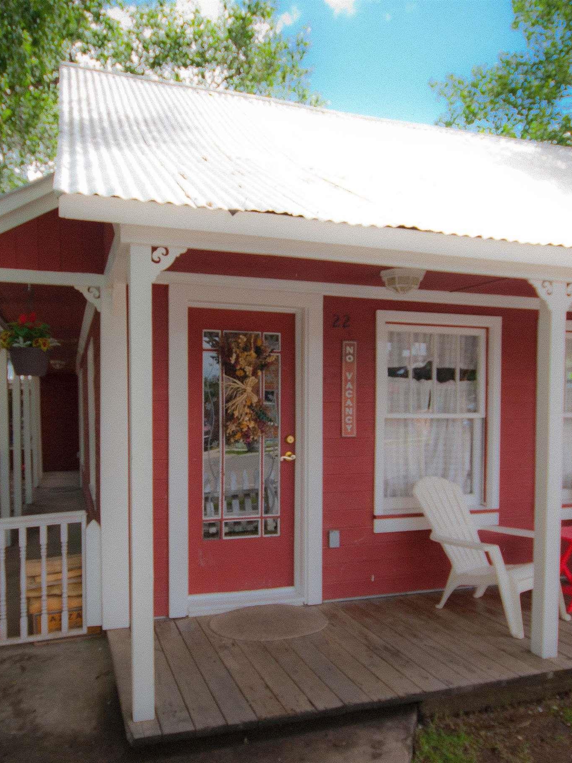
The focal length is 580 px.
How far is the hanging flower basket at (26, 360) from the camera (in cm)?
414.1
